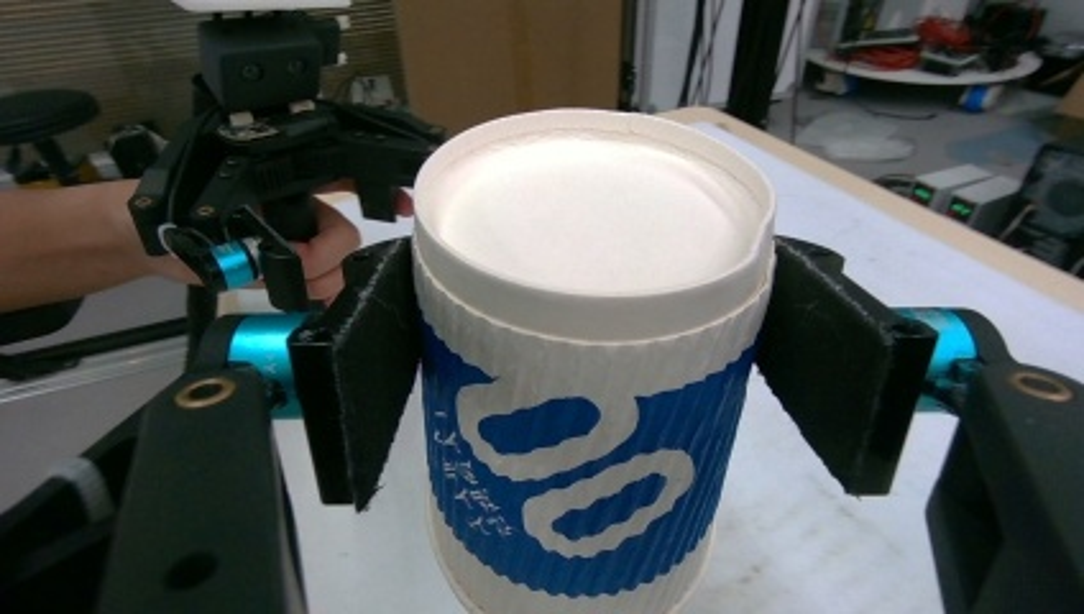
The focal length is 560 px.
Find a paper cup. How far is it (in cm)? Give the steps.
Location: (591, 213)
Opposite edges: (423, 362), (750, 362)
Span in pixels = 750 - 423 = 327 px
True span ~ 5.2 cm
Depth = focal length * true span / span in pixels = 560 * 5.2 / 327 = 8.9 cm
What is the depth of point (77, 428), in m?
1.12
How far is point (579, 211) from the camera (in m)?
0.09
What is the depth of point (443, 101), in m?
1.83
